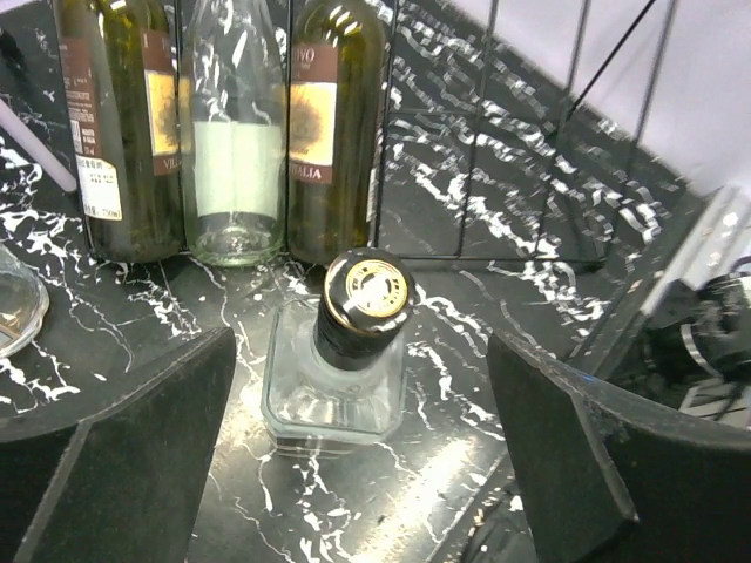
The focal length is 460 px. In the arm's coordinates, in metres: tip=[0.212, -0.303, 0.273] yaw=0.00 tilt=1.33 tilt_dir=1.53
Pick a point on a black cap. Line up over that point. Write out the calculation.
Black cap: pixel (366, 305)
Where the gripper would land: (361, 341)
Offset right in the image ≈ -0.002 m
Offset up in the image ≈ 0.005 m
Image right, in the arm's axes = (cos(yaw), sin(yaw)) = (cos(0.00), sin(0.00)) = (1.000, 0.000)
Image up, in the arm's axes = (-sin(yaw), cos(yaw)) = (0.000, 1.000)
Move = offset right × image right + offset up × image up = -0.002 × (1.000, 0.000) + 0.005 × (0.000, 1.000) = (-0.002, 0.005) m
Goal = tip + move = (0.212, -0.303) + (-0.002, 0.005) = (0.210, -0.298) m
Distance to move = √((-0.002)² + 0.005²) = 0.005 m
Already lined up (within 0.02 m)? 0.005 < 0.02, so yes
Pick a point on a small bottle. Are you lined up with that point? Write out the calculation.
Small bottle: pixel (232, 94)
Where the gripper would land: (361, 341)
Offset right in the image ≈ -0.080 m
Offset up in the image ≈ 0.235 m
Image right, in the arm's axes = (cos(yaw), sin(yaw)) = (cos(0.00), sin(0.00)) = (1.000, 0.000)
Image up, in the arm's axes = (-sin(yaw), cos(yaw)) = (0.000, 1.000)
Move = offset right × image right + offset up × image up = -0.080 × (1.000, 0.000) + 0.235 × (0.000, 1.000) = (-0.080, 0.235) m
Goal = tip + move = (0.212, -0.303) + (-0.080, 0.235) = (0.132, -0.068) m
Distance to move = √((-0.080)² + 0.235²) = 0.248 m
Lined up (within 0.02 m)? 0.248 ≥ 0.02, so no
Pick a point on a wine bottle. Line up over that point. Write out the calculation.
Wine bottle: pixel (115, 46)
Where the gripper would land: (361, 341)
Offset right in the image ≈ -0.156 m
Offset up in the image ≈ 0.233 m
Image right, in the arm's axes = (cos(yaw), sin(yaw)) = (cos(0.00), sin(0.00)) = (1.000, 0.000)
Image up, in the arm's axes = (-sin(yaw), cos(yaw)) = (0.000, 1.000)
Move = offset right × image right + offset up × image up = -0.156 × (1.000, 0.000) + 0.233 × (0.000, 1.000) = (-0.156, 0.233) m
Goal = tip + move = (0.212, -0.303) + (-0.156, 0.233) = (0.056, -0.070) m
Distance to move = √((-0.156)² + 0.233²) = 0.280 m
Already lined up (within 0.02 m)? 0.280 ≥ 0.02, so no
